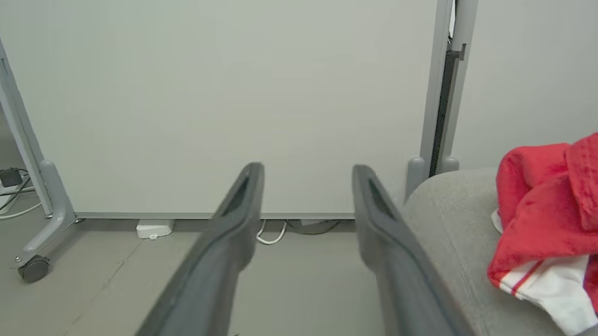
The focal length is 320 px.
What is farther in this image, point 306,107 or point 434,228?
point 306,107

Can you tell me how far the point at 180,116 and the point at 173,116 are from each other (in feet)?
0.052

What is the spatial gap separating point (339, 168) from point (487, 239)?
47.3 cm

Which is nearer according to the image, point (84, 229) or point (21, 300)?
point (21, 300)

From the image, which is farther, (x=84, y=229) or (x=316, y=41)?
(x=84, y=229)

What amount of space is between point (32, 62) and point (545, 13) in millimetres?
1104

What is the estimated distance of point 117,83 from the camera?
0.739 meters

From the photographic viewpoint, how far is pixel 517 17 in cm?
59.6

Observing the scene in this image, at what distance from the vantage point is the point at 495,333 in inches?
10.03

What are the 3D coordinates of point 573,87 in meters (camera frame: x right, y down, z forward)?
(0.584, -0.171, 0.644)

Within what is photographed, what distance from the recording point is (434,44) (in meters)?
0.640

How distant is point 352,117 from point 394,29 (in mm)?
204

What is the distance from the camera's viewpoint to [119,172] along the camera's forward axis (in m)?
0.852

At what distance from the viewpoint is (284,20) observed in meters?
0.646

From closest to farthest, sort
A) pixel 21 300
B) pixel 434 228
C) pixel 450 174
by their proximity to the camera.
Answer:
1. pixel 434 228
2. pixel 450 174
3. pixel 21 300

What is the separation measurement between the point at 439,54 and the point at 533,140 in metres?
0.308

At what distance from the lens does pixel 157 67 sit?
0.714 metres

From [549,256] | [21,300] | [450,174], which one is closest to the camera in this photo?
[549,256]

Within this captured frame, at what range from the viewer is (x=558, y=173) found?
294 millimetres

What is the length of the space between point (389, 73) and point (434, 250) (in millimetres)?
425

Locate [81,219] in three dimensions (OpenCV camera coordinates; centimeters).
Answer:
(-67.7, 16.0, 101.5)

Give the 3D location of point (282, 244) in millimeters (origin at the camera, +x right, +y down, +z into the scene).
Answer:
(-45, 207, 880)

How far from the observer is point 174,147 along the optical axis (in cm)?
80.2
